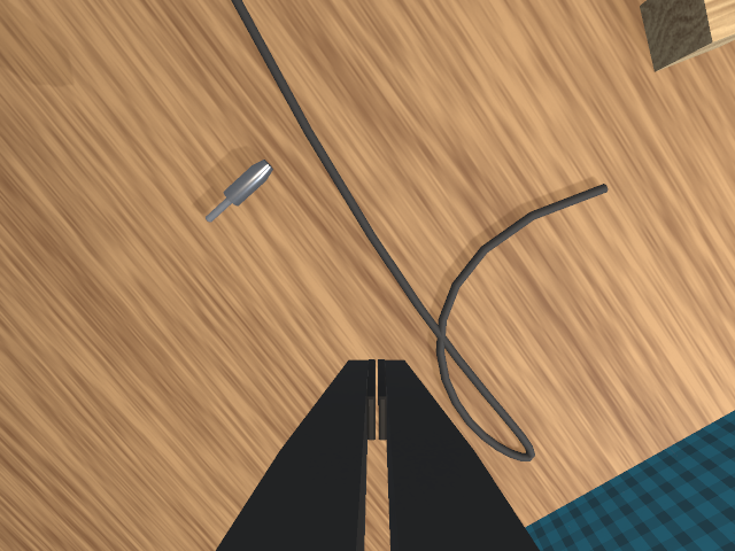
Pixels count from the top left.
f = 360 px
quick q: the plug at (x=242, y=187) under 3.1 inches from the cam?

No.

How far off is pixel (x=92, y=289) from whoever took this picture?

Approximately 8 inches.

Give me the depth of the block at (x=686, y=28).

Approximately 6 inches.

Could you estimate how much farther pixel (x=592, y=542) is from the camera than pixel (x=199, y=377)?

Approximately 10 inches.

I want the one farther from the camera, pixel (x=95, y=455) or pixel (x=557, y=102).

Pixel (x=95, y=455).

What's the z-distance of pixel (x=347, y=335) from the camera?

Approximately 8 inches.

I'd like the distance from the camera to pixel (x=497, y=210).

Approximately 8 inches.

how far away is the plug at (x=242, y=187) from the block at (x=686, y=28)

Approximately 9 inches.

